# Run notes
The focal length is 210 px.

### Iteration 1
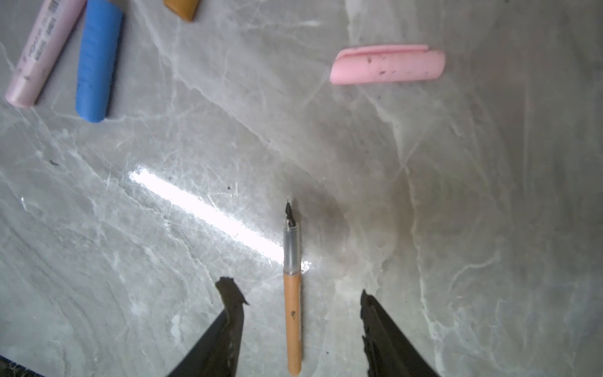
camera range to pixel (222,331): 7 cm
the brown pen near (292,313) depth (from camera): 14 cm
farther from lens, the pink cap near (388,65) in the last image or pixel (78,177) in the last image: pixel (78,177) in the last image

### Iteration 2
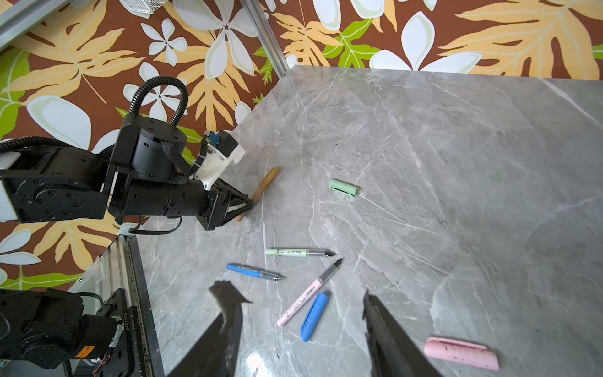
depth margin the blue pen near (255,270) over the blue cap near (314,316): 8 cm
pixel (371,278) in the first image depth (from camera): 15 cm
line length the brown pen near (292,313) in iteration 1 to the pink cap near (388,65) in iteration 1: 15 cm
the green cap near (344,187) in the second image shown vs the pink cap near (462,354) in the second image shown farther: the green cap
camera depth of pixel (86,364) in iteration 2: 40 cm
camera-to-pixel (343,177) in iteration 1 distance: 13 cm
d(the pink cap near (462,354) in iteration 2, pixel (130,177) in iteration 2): 41 cm
